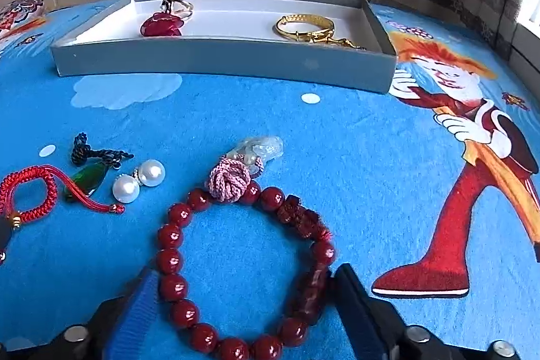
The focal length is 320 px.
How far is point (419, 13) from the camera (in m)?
0.484
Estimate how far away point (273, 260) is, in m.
0.131
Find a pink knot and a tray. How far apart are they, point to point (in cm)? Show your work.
Pink knot: at (228, 180), depth ~ 13.2 cm
Tray: at (214, 46), depth ~ 20.7 cm
Gap in the image plane ~ 10.1 cm
Depth gap = 20.7 - 13.2 = 7.5 cm
Total distance = sqrt(gap in the image plane**2 + depth gap**2) = sqrt(10.1**2 + 7.5**2) = 12.6 cm
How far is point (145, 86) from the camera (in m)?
0.221
